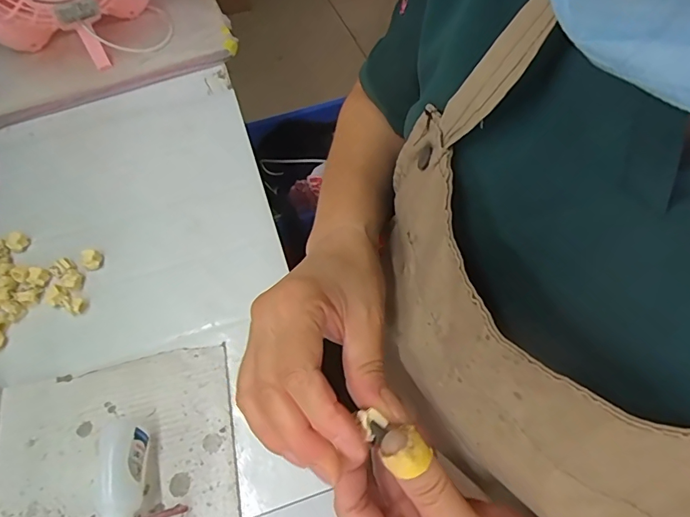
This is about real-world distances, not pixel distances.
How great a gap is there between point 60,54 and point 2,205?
0.231 meters

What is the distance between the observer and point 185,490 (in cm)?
28.8

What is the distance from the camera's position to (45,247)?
395 millimetres

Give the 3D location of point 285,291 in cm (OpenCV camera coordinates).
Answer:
(-2.9, 1.6, 22.4)

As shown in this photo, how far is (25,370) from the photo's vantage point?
13.20 inches

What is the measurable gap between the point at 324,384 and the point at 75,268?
280 millimetres

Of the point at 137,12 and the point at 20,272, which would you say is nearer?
the point at 20,272

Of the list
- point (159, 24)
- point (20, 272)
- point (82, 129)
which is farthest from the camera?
point (159, 24)

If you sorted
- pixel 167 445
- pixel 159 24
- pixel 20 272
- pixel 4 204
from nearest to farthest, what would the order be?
1. pixel 167 445
2. pixel 20 272
3. pixel 4 204
4. pixel 159 24

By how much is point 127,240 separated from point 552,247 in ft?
1.142

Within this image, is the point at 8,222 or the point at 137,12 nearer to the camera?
the point at 8,222

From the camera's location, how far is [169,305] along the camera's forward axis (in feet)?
1.182

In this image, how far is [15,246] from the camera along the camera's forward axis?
0.392 metres

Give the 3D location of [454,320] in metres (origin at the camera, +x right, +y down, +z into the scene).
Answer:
(0.047, 0.026, 0.198)

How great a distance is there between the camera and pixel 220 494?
286 millimetres

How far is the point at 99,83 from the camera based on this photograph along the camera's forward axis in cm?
51.3

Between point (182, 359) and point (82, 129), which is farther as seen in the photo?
point (82, 129)

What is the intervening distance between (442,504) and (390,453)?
3.1cm

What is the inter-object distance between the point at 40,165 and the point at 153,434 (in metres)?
0.311

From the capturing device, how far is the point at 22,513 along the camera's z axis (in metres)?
0.286

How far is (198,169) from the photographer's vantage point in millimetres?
434

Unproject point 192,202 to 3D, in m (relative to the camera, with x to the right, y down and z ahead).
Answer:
(-0.137, -0.050, 0.415)

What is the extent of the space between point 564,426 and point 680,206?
0.281ft
